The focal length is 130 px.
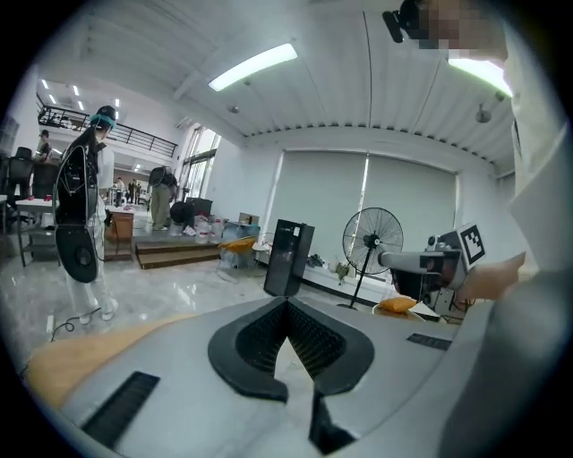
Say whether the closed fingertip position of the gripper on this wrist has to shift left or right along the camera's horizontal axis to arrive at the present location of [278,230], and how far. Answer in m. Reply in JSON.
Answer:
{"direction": "left", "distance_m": 0.133}

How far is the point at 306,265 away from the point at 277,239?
0.935 metres

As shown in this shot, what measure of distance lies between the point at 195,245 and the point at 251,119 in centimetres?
296.1

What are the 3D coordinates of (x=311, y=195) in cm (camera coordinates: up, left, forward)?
(63.8, -47.1, 268.4)

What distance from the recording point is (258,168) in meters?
3.090

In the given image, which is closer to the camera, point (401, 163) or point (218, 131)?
point (401, 163)

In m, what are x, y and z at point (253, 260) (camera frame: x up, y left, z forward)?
(-0.757, 0.755, 2.880)

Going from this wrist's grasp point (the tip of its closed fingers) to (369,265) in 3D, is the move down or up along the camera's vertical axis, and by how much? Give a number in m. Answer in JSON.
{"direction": "down", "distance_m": 0.461}

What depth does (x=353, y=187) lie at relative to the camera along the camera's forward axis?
232.3cm

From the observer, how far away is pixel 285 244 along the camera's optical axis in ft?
5.814

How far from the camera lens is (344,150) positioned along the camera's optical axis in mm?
2341

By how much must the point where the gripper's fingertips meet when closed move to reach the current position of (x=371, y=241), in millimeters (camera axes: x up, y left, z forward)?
(-137, -1020, 1400)

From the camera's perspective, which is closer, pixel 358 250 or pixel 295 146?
pixel 358 250

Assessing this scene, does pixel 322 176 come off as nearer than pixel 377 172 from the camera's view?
No

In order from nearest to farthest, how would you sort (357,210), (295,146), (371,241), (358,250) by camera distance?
(371,241), (358,250), (357,210), (295,146)

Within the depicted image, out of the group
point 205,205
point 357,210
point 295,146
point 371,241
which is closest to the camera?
point 371,241

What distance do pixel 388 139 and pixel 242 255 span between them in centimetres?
346.7

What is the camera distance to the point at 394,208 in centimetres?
198.2

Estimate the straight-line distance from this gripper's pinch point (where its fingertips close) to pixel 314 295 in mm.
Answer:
2293

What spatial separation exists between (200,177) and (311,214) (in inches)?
196.39

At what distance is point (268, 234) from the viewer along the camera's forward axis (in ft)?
9.981

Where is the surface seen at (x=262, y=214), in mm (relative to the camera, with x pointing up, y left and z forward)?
(279, 565, 2978)

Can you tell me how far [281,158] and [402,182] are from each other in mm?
2563

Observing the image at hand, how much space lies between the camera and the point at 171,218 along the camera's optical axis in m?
2.591

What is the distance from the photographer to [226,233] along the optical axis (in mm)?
2607

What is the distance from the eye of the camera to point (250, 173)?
10.493 feet

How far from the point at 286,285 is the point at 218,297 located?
89.5 centimetres
